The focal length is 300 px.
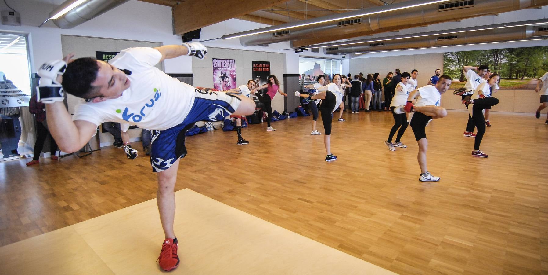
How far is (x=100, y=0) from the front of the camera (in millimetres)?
5234

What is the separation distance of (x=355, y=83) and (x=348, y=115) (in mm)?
1801

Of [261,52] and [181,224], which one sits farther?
[261,52]

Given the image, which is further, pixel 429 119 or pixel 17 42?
pixel 17 42

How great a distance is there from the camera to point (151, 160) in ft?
7.68

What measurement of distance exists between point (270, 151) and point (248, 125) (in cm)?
426

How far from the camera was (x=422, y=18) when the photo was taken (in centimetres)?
753

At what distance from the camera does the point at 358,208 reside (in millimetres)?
3398

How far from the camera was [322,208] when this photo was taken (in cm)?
344

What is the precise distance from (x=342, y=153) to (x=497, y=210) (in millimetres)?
2979

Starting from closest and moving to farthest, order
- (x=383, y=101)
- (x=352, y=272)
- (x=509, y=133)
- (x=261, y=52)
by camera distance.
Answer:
(x=352, y=272), (x=509, y=133), (x=261, y=52), (x=383, y=101)

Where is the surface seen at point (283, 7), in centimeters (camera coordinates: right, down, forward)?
(28, -406, 939)

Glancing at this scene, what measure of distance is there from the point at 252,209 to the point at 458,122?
901cm

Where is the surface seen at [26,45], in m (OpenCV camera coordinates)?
(-5.31, -1.96, 6.45)

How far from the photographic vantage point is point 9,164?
6023 mm

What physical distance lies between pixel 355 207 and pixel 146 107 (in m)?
2.51

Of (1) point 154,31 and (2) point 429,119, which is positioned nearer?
(2) point 429,119

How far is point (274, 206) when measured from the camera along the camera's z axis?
3.52 metres

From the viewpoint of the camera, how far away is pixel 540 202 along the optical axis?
11.3 feet

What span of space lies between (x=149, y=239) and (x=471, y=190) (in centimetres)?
385

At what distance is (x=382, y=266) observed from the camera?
7.67 feet

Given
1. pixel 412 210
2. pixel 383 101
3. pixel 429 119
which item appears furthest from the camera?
pixel 383 101

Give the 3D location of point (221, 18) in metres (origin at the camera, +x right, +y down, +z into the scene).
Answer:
(-1.20, -2.70, 6.86)
